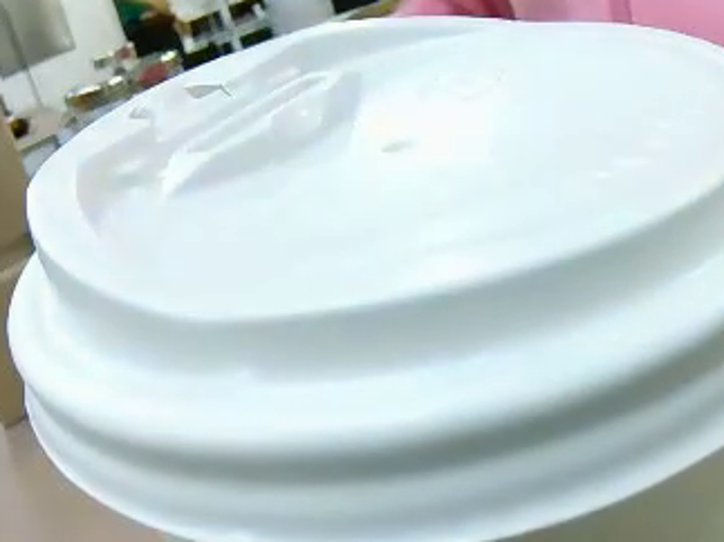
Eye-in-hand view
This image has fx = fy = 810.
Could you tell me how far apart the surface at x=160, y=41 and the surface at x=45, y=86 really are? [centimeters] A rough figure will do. 202
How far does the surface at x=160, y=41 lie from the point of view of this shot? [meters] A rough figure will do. 4.17
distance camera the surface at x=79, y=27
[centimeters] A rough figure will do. 572
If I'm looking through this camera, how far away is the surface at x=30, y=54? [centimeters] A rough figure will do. 560
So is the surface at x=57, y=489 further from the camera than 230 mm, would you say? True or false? True
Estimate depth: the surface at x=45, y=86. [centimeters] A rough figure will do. 571
